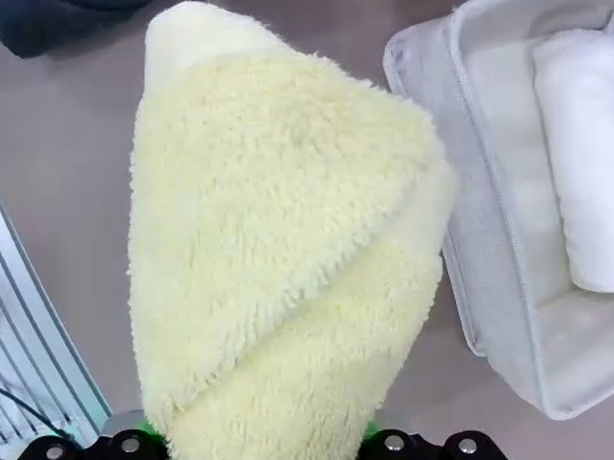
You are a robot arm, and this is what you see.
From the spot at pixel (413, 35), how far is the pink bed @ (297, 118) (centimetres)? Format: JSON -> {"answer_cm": null}
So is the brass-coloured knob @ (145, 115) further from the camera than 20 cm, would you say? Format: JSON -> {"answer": null}
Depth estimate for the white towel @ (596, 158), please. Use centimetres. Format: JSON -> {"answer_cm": 29.9}
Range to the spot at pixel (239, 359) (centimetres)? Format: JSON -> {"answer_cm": 9.4}
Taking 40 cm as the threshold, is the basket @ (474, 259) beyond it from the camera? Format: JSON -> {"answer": false}
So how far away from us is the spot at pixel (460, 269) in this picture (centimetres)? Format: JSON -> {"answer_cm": 36.3}
